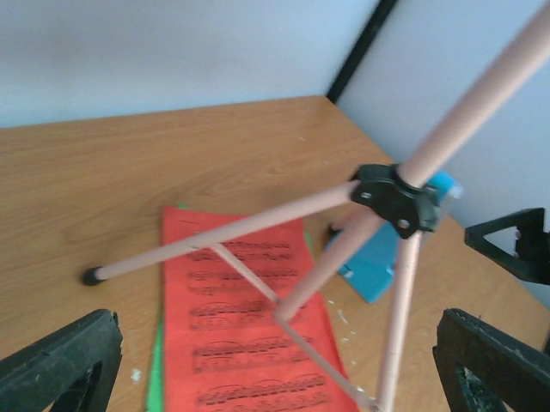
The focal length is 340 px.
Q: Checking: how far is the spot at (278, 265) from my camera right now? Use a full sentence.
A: The scene depth at the spot at (278, 265) is 0.471 metres.
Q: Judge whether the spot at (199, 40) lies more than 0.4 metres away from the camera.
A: yes
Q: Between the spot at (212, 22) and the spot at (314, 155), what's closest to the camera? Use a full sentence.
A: Between the spot at (212, 22) and the spot at (314, 155), the one that comes first in depth is the spot at (212, 22).
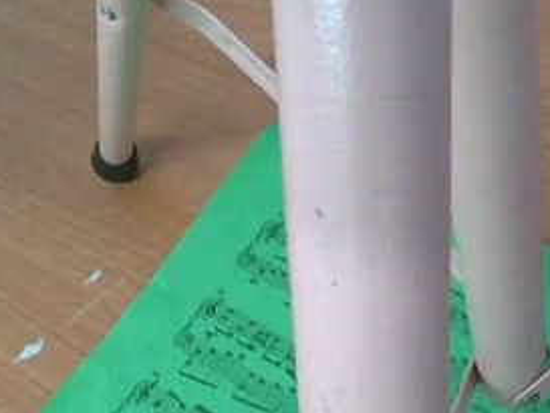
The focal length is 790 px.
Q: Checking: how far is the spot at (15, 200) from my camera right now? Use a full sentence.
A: The scene depth at the spot at (15, 200) is 0.380 metres.
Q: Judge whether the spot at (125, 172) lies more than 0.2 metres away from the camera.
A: yes
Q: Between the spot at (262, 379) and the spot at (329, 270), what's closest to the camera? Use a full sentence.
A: Between the spot at (262, 379) and the spot at (329, 270), the one that comes first in depth is the spot at (329, 270).
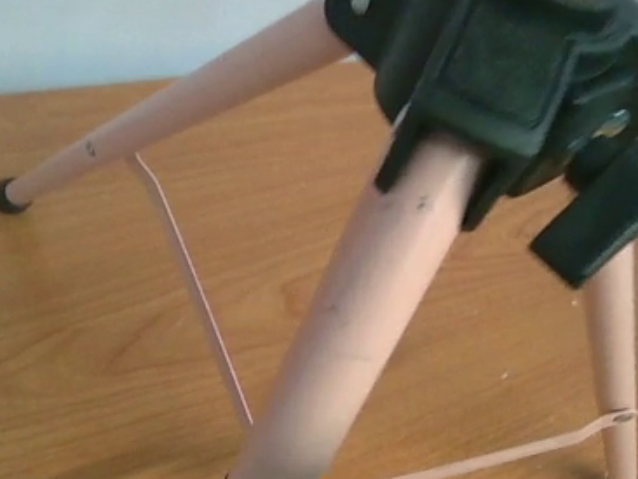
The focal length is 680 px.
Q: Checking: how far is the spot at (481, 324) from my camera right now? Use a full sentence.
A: The scene depth at the spot at (481, 324) is 0.418 metres.
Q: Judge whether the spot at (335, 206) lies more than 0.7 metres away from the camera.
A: no
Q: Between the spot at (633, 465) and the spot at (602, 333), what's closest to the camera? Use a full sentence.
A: Between the spot at (633, 465) and the spot at (602, 333), the one that comes first in depth is the spot at (602, 333).
